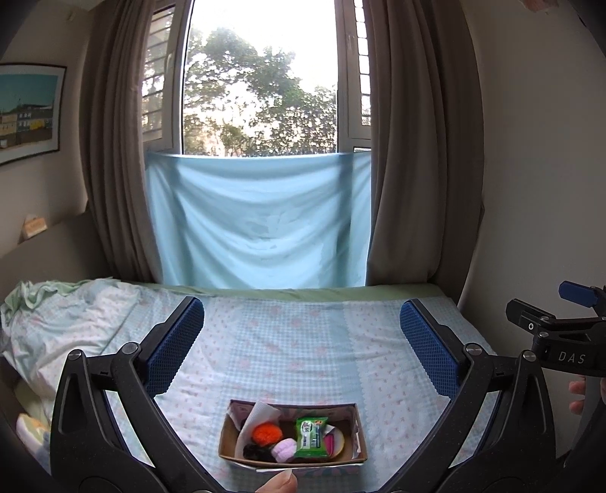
In terms of distance to the camera, which is greater: the blue cloth at (x=258, y=220) or the open cardboard box at (x=358, y=425)?
the blue cloth

Is the bed at (x=303, y=353) nearer the camera than pixel (x=443, y=294), or is it the reverse?
the bed at (x=303, y=353)

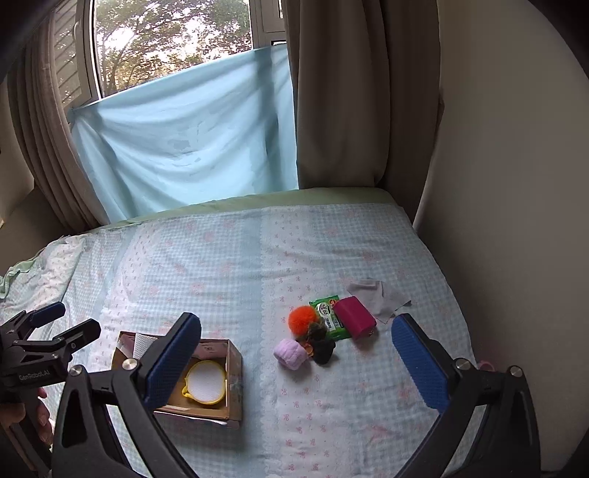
In terms of distance to the camera, which is greater: the orange pompom at (x=302, y=318) or pixel (x=376, y=262)?
pixel (x=376, y=262)

Is the green tissue pack at (x=330, y=316) nearer the camera than the cardboard box at (x=236, y=371), or is it the reverse?
the cardboard box

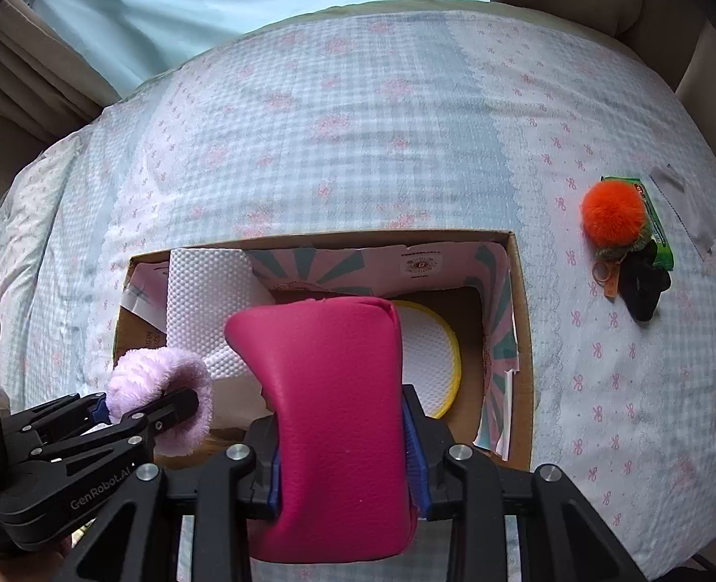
In terms of distance to the camera, which is greater: the white textured roll at (x=205, y=299) or the fluffy pink scrunchie at (x=165, y=375)?
the white textured roll

Is the magenta leather pouch at (x=336, y=415) nearer the camera than pixel (x=315, y=532), or is it the reverse?
pixel (x=315, y=532)

